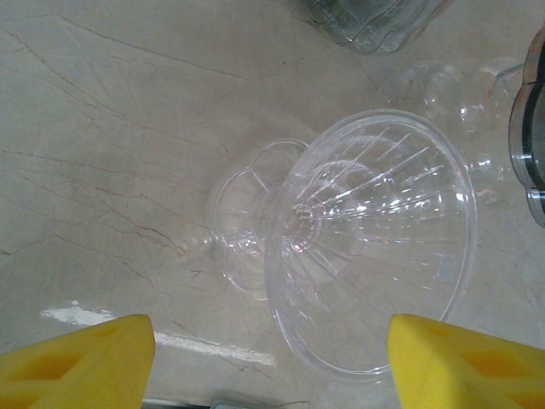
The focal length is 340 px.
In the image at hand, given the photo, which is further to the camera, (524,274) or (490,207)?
(524,274)

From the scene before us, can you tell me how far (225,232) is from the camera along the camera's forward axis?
0.607ft

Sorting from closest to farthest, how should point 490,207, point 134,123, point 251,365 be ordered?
1. point 134,123
2. point 251,365
3. point 490,207

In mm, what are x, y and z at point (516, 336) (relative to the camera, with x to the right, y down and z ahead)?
(244, 128, 324)

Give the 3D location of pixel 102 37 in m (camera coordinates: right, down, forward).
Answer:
(-0.076, -0.077, 0.151)

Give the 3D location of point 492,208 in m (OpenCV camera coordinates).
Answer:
(0.197, 0.002, 0.290)

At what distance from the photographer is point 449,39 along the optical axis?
9.78 inches

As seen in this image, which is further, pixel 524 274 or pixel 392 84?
pixel 524 274

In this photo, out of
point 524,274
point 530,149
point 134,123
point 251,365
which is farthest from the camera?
point 524,274

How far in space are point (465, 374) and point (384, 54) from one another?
0.209 metres

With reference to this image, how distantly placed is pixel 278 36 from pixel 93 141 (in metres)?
0.115

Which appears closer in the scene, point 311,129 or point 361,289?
point 311,129

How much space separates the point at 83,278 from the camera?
0.514 ft

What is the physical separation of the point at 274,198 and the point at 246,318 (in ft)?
0.235

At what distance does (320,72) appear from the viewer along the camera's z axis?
0.203m

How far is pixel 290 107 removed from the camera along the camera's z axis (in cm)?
19.6

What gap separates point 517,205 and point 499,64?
0.418 feet

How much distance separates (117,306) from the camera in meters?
0.164

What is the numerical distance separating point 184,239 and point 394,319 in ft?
0.383

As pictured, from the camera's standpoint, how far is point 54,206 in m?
0.149

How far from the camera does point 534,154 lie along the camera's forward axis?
13.5 centimetres

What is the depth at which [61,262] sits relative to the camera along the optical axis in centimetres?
15.2

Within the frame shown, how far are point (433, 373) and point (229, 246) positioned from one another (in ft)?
0.429
